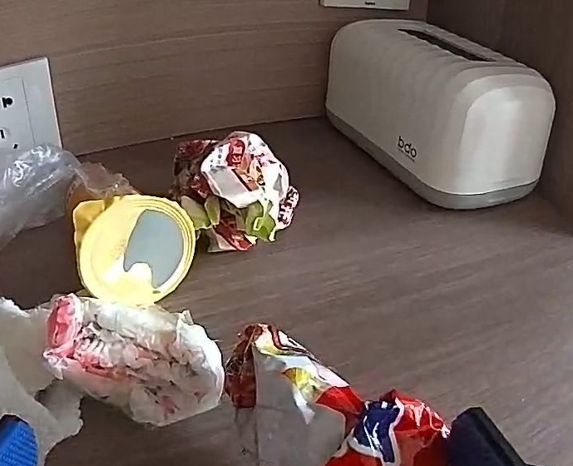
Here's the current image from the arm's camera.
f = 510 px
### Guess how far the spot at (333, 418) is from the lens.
112 millimetres

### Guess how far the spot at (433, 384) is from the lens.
211 millimetres

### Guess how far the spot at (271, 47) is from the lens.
391 millimetres

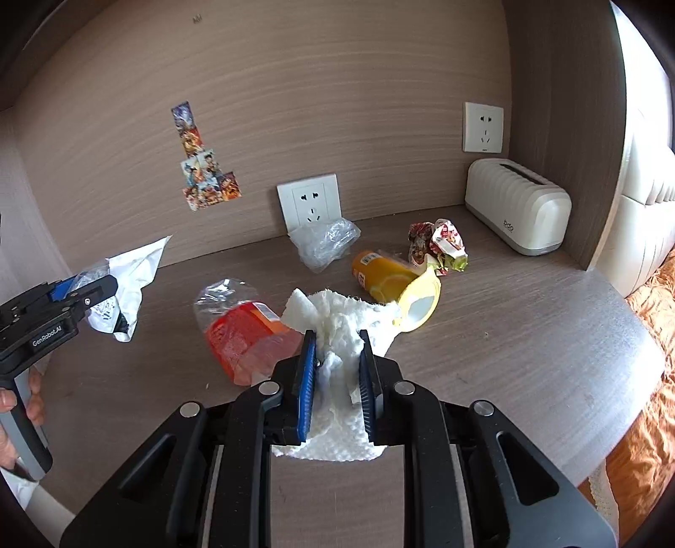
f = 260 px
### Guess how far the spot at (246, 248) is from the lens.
385 millimetres

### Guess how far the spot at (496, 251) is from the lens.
306 millimetres

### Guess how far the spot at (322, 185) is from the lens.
350 millimetres

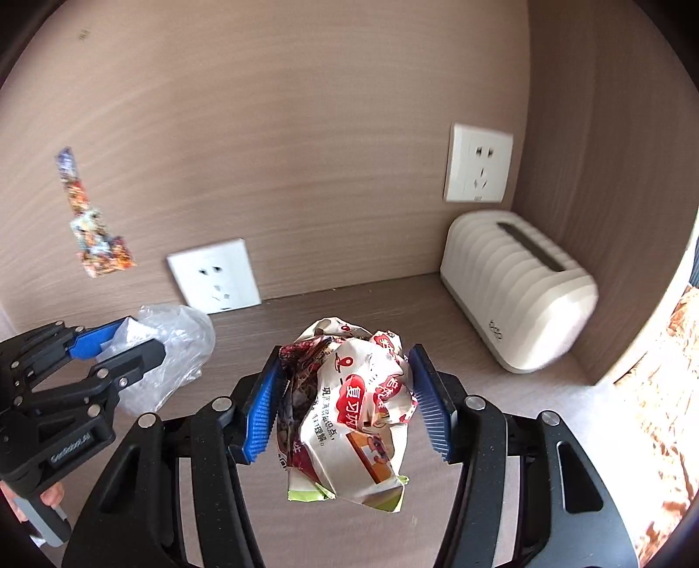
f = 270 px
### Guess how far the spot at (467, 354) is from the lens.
237 millimetres

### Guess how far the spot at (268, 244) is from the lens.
261 millimetres

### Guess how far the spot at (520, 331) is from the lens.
188 millimetres

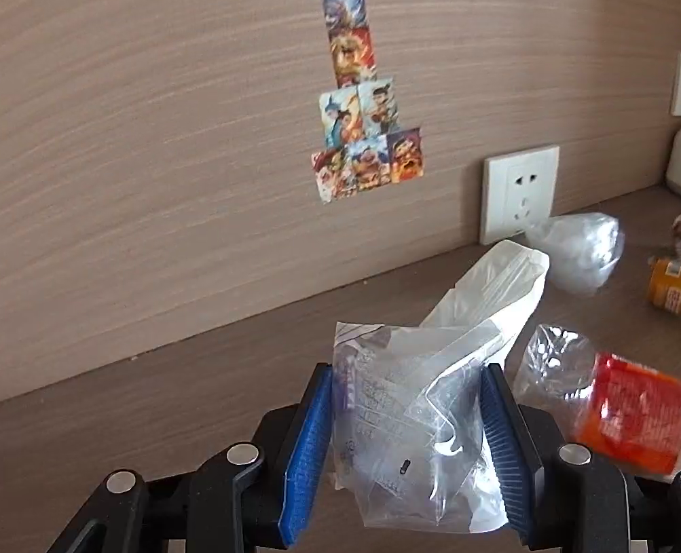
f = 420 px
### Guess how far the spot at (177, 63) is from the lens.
217 millimetres

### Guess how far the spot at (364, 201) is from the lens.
313 millimetres

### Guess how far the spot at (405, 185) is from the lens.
316 millimetres

